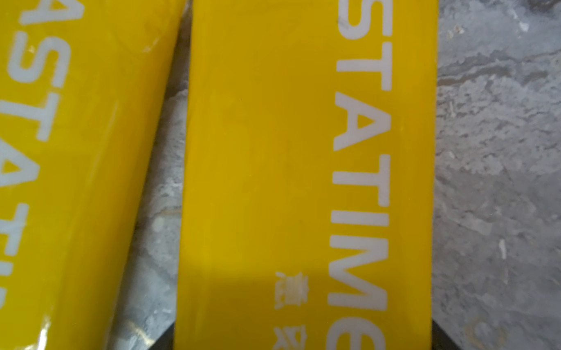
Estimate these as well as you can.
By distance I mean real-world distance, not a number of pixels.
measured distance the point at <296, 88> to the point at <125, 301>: 0.094 m
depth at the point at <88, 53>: 0.086 m
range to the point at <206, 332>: 0.069 m
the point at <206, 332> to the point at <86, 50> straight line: 0.083 m
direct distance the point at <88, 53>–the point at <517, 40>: 0.153 m
